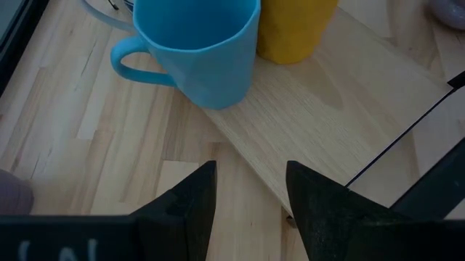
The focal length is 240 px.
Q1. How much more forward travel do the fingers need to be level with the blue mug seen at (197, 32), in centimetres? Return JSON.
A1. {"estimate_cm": 14.1}

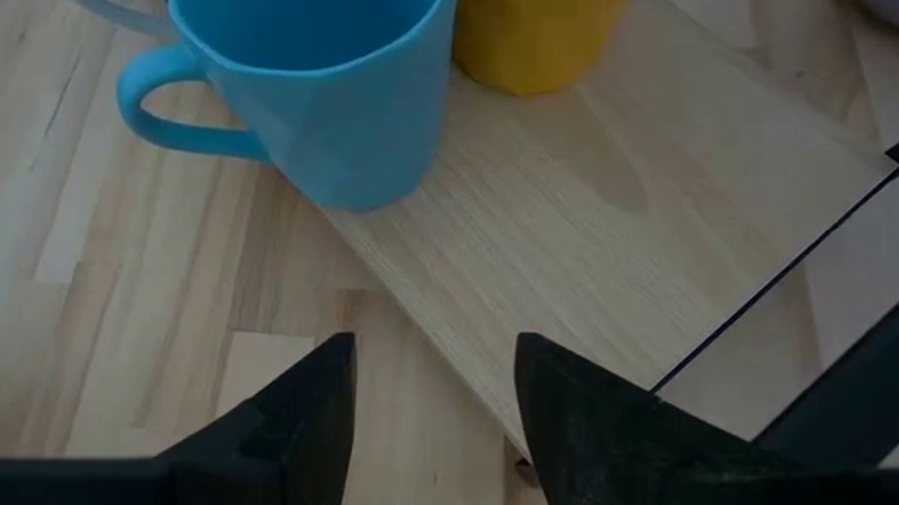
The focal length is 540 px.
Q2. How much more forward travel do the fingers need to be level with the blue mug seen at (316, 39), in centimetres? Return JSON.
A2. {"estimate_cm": 14.3}

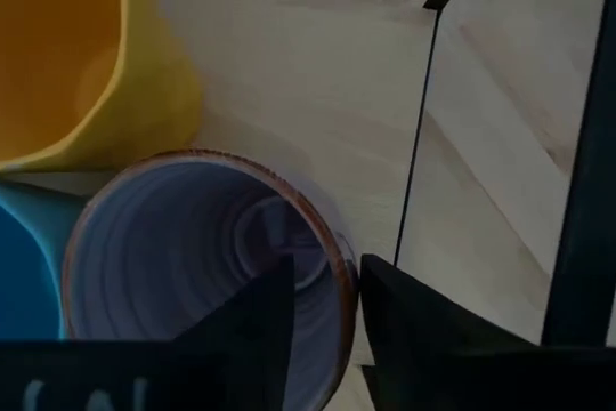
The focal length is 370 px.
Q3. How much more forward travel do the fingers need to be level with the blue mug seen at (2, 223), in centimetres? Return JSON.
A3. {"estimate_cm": 5.5}

